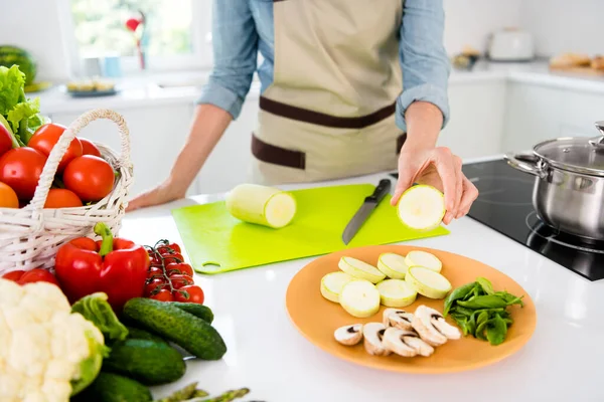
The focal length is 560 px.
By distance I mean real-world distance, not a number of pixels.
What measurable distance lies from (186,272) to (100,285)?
0.16m

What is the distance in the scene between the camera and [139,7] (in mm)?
2709

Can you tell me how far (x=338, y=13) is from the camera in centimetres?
137

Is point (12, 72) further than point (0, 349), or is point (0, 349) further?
point (12, 72)

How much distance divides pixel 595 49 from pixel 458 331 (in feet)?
8.77

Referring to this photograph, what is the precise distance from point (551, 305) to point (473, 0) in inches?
107

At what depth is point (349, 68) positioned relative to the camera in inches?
55.9

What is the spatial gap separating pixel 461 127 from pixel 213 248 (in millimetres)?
2067

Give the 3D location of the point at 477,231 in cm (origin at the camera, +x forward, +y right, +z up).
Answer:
(108, 34, -6)

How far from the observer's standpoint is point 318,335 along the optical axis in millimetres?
697

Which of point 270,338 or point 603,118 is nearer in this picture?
point 270,338

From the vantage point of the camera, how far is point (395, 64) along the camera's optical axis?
149 centimetres

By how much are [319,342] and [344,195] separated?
2.00 ft

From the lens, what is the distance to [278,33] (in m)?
1.38

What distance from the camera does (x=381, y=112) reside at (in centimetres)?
148

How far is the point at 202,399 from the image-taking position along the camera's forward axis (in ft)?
1.99

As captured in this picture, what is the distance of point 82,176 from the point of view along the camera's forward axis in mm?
764

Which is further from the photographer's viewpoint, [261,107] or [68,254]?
[261,107]

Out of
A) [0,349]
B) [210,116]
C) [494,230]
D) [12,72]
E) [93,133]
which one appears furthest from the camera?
[93,133]

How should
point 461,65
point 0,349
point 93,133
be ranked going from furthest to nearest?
1. point 461,65
2. point 93,133
3. point 0,349

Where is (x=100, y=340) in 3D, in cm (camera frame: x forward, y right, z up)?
(56, -20, -14)

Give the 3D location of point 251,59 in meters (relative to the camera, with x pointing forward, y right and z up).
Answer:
(1.48, -0.13, 0.37)

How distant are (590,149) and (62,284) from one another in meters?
0.95
